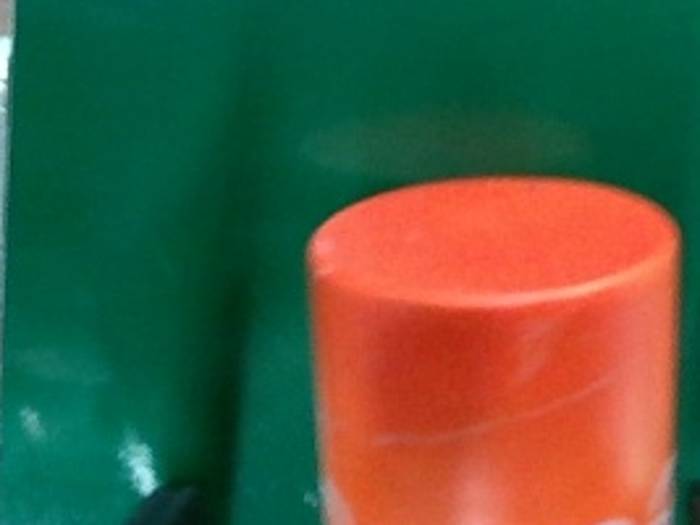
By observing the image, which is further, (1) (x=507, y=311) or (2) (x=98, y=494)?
(2) (x=98, y=494)

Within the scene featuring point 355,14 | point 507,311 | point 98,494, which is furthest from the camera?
point 98,494

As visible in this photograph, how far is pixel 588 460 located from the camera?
0.375ft

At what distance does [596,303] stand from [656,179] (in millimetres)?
44

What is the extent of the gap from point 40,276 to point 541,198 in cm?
7.0

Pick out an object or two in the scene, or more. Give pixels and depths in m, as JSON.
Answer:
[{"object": "orange numbered cylinder", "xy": [499, 473], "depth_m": 0.113}]

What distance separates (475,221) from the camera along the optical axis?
0.417 feet

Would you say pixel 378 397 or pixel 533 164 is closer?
pixel 378 397

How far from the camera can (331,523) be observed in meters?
0.131

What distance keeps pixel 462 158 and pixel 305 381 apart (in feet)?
0.135

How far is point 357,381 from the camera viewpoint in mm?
118

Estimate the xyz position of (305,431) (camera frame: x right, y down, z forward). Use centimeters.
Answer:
(-0.6, 2.5, 16.0)

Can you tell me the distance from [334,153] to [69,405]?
5.3 cm

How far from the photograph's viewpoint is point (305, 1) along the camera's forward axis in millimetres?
136

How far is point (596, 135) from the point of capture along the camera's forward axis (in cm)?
14.3

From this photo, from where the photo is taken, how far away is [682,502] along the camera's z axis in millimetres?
163

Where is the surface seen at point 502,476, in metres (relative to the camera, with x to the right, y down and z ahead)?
(0.017, 0.023, 0.113)

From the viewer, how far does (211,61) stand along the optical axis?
0.139 m
